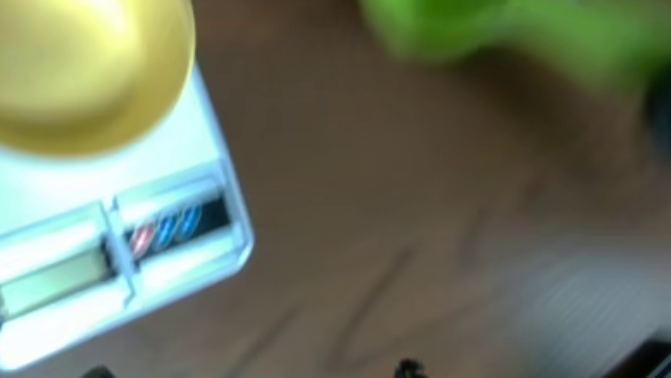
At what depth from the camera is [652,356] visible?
58.1 centimetres

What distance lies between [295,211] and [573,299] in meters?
0.292

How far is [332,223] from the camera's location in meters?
0.388

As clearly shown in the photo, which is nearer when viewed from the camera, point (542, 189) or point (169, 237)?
point (169, 237)

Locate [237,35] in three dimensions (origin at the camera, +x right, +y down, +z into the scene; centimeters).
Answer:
(-6.4, -10.0, 36.2)

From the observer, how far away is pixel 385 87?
42.8 cm

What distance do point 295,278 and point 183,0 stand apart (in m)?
0.189

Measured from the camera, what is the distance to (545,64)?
21.14 inches

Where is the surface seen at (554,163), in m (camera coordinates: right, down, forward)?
(0.193, -0.023, 0.530)

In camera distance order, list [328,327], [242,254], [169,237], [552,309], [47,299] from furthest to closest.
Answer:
[552,309] > [328,327] > [242,254] > [169,237] > [47,299]

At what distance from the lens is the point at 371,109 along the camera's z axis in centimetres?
41.8

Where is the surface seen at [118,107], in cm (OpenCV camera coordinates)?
(-10.5, -3.9, 26.1)

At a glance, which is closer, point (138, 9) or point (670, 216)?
point (138, 9)

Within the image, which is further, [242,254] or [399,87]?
[399,87]

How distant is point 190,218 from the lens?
310 millimetres

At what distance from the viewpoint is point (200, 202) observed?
314 mm

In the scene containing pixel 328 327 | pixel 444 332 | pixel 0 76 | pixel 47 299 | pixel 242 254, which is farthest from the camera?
pixel 444 332

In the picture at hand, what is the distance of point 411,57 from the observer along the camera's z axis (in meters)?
0.445

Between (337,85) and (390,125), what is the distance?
0.053 meters

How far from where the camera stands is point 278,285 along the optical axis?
0.359 m

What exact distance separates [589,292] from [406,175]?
0.756ft

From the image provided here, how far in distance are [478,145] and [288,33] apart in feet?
0.615
